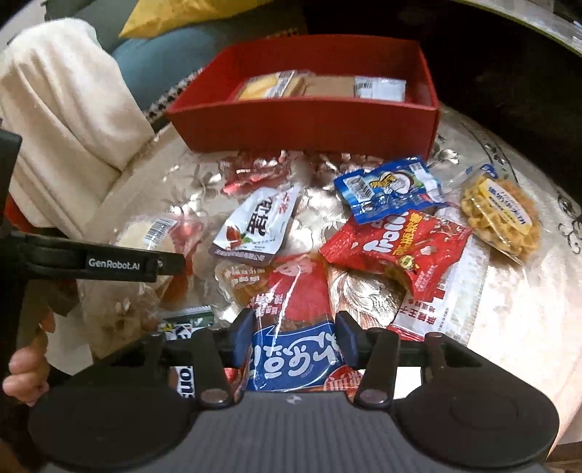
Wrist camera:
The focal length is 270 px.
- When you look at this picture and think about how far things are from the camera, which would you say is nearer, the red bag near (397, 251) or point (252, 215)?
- The red bag near (397, 251).
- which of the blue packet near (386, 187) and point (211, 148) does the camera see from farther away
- Point (211, 148).
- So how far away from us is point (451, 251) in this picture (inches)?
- 6.4 inches.
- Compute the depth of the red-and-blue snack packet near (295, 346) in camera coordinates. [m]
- 0.122 metres.
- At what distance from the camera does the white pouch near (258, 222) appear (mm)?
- 225 millimetres.
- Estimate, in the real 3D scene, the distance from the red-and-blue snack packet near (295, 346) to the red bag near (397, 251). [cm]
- 9.9 centimetres.
